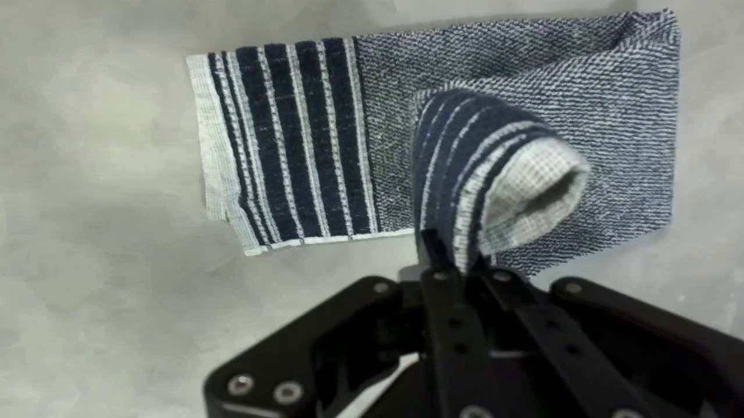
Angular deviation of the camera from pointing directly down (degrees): 22 degrees
